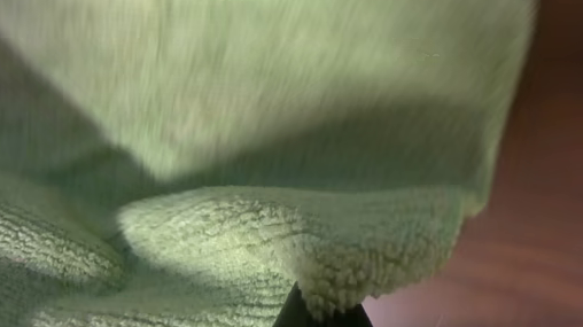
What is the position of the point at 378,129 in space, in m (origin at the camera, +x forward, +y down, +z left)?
(0.148, -0.014, -0.035)

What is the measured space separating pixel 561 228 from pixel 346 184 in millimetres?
90

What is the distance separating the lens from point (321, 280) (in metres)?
0.08

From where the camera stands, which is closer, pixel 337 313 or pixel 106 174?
pixel 337 313

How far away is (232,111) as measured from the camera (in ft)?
0.55

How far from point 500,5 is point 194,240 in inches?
5.82

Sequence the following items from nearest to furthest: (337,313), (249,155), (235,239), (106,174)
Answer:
(337,313) → (235,239) → (249,155) → (106,174)

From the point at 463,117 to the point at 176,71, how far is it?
124 millimetres

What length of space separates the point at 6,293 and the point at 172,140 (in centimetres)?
10.1

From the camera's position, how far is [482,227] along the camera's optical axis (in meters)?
0.15

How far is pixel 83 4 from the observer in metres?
0.18

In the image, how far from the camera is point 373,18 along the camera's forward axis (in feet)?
0.47

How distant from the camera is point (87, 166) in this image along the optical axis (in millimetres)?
192

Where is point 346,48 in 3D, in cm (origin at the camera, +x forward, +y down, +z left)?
(14.8, -4.6, -2.2)

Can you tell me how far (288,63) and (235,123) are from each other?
0.04 meters

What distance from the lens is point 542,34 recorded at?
0.14m

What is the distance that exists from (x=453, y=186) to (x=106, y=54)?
0.549 feet

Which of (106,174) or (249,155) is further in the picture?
(106,174)

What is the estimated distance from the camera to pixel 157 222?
161mm

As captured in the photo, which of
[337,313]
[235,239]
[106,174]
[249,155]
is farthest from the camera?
[106,174]

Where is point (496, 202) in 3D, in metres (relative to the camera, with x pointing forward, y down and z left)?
(0.149, 0.016, -0.086)

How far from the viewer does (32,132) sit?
0.654 feet

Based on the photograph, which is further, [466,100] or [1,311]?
[1,311]
